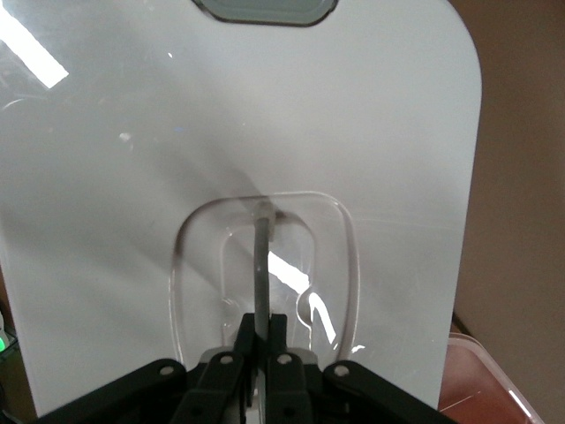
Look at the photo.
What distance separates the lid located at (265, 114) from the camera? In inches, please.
about 7.4in
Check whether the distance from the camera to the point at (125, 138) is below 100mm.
no
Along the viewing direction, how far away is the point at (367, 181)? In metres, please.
about 0.213m
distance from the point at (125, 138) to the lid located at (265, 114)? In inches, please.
about 3.0in
